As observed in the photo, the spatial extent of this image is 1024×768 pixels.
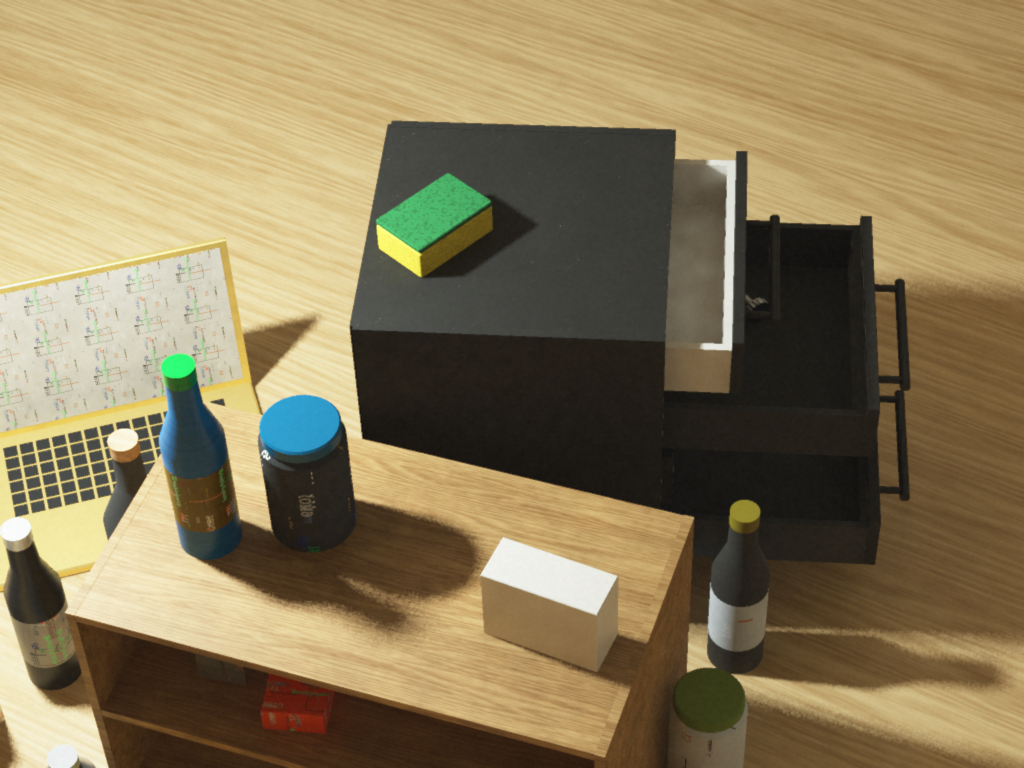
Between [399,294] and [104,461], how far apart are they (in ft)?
1.923

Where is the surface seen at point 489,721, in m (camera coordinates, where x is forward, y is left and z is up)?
(1.956, 0.020, -0.297)

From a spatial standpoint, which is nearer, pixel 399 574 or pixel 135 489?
pixel 399 574

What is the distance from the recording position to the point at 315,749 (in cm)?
211.9

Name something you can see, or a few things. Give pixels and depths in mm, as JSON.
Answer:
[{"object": "jar", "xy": [707, 721], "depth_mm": 2148}]

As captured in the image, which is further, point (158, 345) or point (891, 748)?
point (158, 345)

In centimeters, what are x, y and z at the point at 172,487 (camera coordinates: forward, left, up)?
(203.2, 31.1, -9.5)

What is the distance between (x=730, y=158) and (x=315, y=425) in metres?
1.093

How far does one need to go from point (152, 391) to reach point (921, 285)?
0.955m

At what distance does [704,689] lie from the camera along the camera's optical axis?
217.4cm

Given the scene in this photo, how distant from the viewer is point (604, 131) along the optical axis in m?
2.320

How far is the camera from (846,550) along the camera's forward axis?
232.6 centimetres

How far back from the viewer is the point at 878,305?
274.4 centimetres

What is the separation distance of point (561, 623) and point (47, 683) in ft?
2.233

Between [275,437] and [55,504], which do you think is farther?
[55,504]

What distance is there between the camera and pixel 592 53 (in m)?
3.109

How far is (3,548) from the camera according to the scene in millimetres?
2495

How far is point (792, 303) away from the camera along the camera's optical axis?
7.777ft
